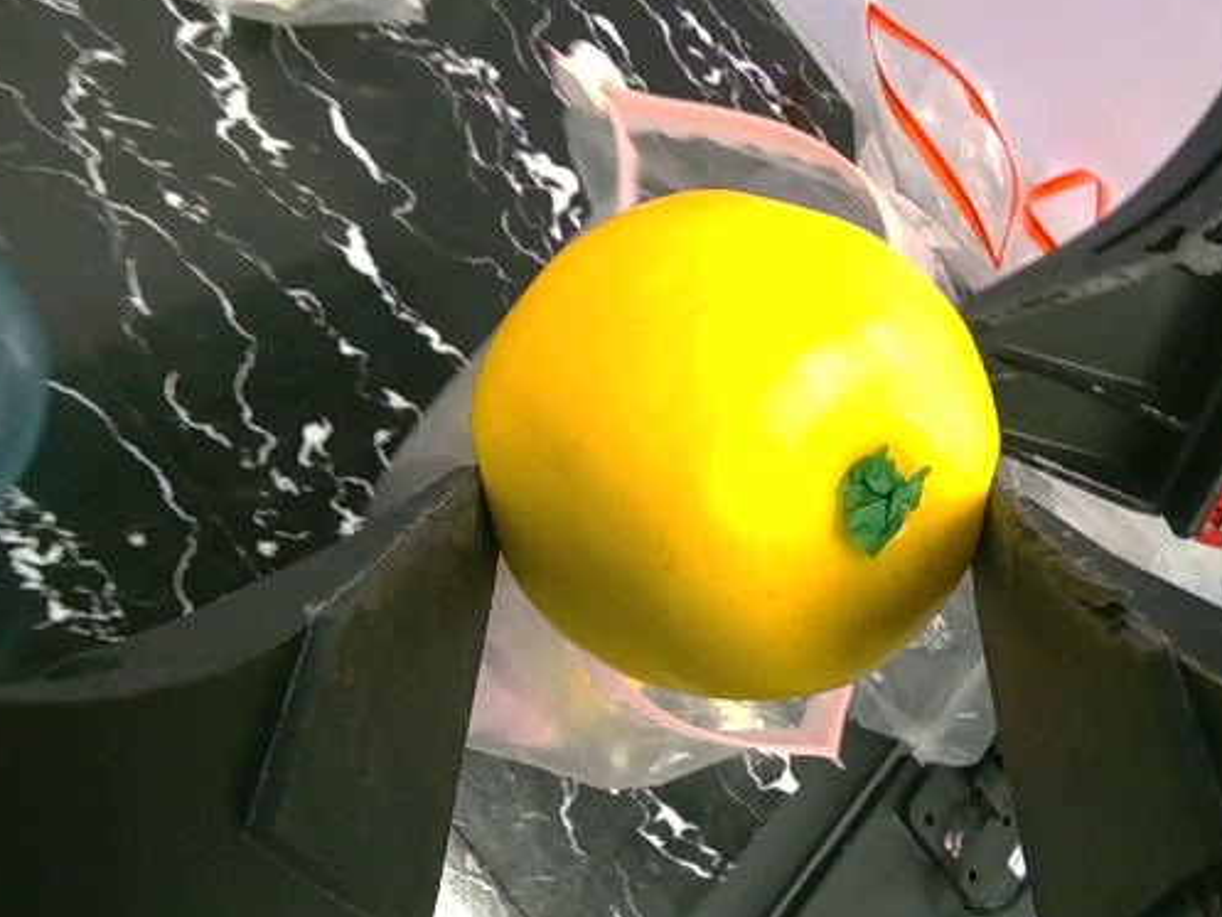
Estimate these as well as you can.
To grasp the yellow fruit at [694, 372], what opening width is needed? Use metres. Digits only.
0.071
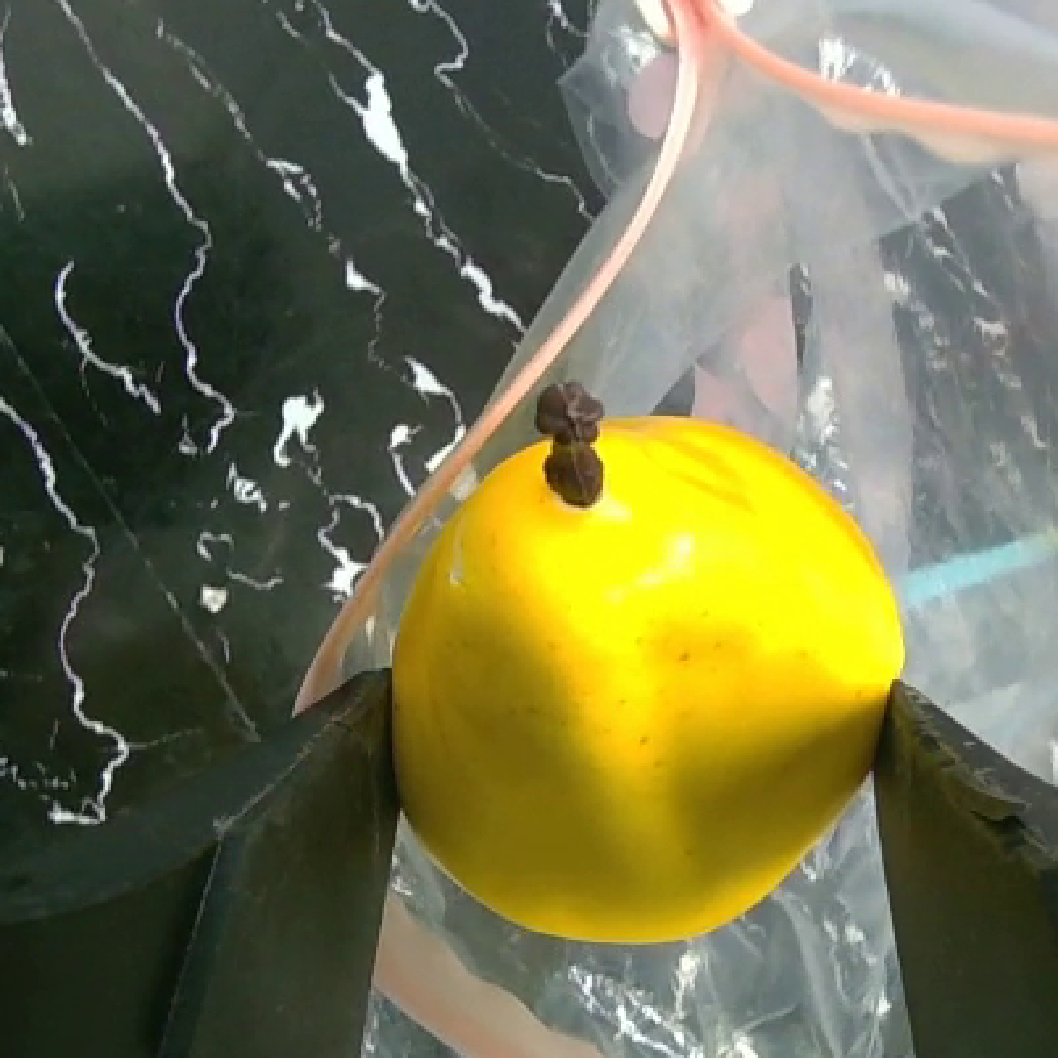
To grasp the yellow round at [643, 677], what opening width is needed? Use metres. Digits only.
0.067
